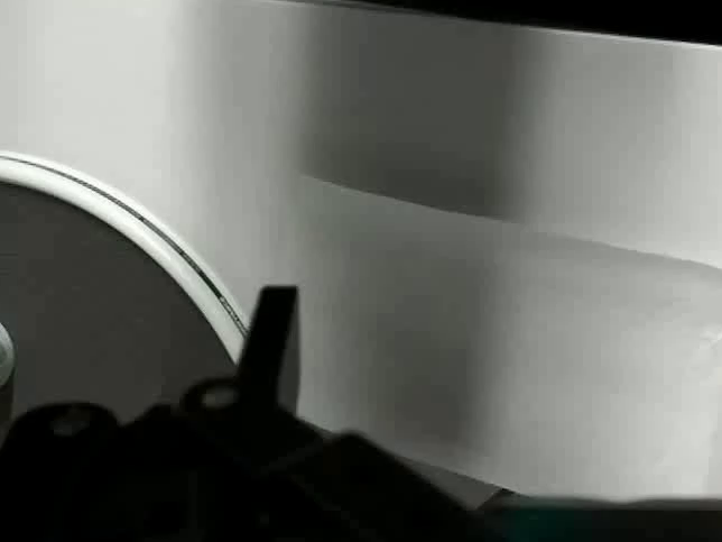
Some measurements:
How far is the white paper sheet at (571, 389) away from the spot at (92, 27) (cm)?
37.1 centimeters.

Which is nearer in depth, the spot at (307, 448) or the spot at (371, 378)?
The spot at (307, 448).

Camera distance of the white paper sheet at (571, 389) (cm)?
49.3 centimeters.

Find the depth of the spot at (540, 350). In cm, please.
49.1 centimeters.

